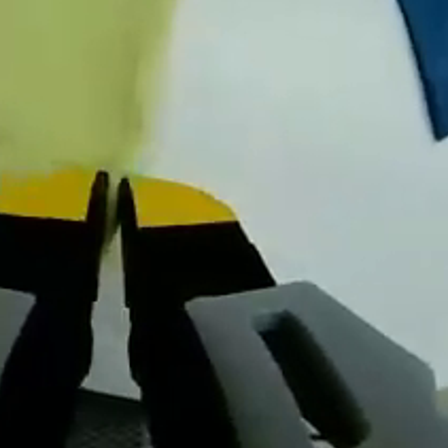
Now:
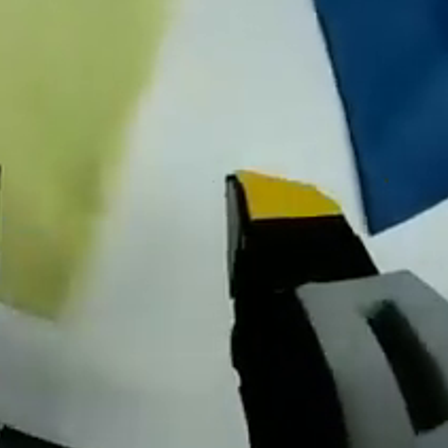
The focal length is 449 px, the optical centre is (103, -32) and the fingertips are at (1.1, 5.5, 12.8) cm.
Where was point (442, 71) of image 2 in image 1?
out of view
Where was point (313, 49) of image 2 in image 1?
out of view
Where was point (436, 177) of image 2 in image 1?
out of view
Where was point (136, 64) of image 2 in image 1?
out of view
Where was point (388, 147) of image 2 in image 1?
[445, 49]
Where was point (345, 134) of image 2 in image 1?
[403, 35]
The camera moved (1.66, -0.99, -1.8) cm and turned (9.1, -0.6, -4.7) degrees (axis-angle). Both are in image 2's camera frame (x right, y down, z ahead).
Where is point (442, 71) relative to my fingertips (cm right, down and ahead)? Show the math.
Match in image 1: out of view, so can't triangulate
Depth ≈ 17.2 cm
Right of the camera ≈ 16.8 cm
Down from the camera ≈ 5.1 cm
From the fingertips = (right, down, depth) − fingertips = (16.8, 5.1, 17.2) − (1.1, 5.5, 12.8) = (15.7, -0.4, 4.4) cm
Is that point where the fingertips would close? no
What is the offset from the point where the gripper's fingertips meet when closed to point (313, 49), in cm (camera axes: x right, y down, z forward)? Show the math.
Match in image 1: out of view, so can't triangulate
Depth ≈ 18.2 cm
Right of the camera ≈ 9.3 cm
Down from the camera ≈ 3.6 cm
From the fingertips = (right, down, depth) − fingertips = (9.3, 3.6, 18.2) − (1.1, 5.5, 12.8) = (8.2, -1.9, 5.4) cm
Is that point where the fingertips would close? no
